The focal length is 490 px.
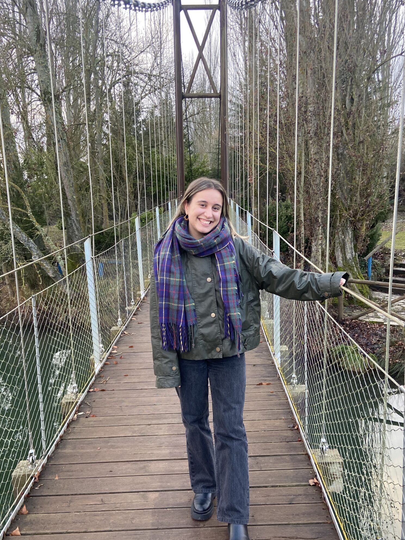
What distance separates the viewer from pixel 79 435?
6.98 feet

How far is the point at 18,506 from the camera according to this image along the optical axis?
1.60 meters

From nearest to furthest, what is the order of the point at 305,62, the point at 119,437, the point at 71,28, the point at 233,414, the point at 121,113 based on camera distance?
the point at 233,414, the point at 119,437, the point at 305,62, the point at 71,28, the point at 121,113

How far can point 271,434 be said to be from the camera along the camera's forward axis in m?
2.08

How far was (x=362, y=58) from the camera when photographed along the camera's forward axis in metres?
6.38

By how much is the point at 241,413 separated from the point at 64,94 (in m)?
7.07

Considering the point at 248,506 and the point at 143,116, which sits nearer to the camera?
the point at 248,506

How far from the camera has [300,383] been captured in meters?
2.40

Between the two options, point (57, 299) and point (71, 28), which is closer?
point (57, 299)

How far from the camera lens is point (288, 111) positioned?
641 cm

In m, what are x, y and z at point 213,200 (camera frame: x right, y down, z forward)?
(0.03, -0.18, 1.32)

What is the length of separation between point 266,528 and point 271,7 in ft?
19.1

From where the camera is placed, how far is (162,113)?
10.9 meters

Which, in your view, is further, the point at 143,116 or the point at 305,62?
the point at 143,116

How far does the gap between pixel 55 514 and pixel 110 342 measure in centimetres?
202

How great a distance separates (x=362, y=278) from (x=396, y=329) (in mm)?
1550

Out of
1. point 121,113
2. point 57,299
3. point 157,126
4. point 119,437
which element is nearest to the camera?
point 119,437

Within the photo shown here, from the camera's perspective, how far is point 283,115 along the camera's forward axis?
21.8 feet

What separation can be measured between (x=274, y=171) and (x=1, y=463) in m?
6.48

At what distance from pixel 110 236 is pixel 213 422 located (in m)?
7.09

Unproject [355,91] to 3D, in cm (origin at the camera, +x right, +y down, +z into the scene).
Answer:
(201, -234, 642)

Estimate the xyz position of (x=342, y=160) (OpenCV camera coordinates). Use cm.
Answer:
(193, -149, 669)

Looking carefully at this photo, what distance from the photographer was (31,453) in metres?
1.79
